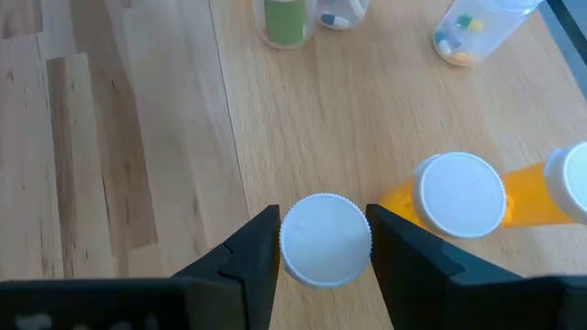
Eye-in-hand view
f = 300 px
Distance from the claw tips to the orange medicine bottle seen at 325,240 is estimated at 0.02 m.
